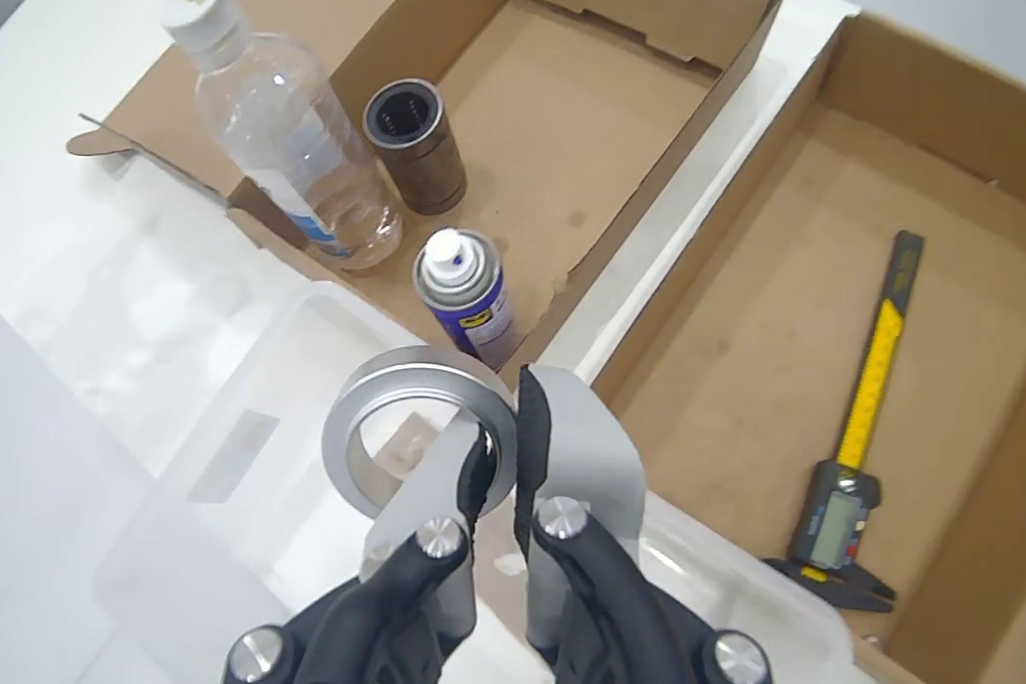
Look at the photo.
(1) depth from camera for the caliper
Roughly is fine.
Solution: 27 cm
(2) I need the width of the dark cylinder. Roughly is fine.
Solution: 5 cm
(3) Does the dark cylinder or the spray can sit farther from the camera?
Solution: the dark cylinder
